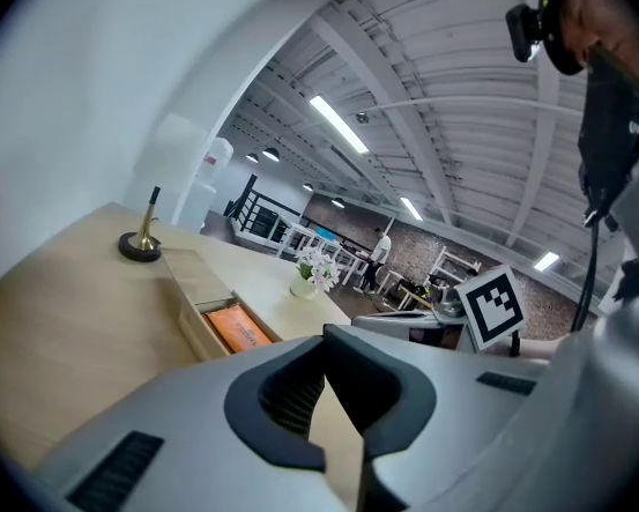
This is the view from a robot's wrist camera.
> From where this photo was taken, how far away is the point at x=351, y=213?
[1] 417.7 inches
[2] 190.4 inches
2
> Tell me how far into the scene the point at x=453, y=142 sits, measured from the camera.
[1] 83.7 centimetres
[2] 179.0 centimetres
2
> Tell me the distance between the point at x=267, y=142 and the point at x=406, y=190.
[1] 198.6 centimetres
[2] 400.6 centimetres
2
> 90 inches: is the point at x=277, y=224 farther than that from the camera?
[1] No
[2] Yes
2
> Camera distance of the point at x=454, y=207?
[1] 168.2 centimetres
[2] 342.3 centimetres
2
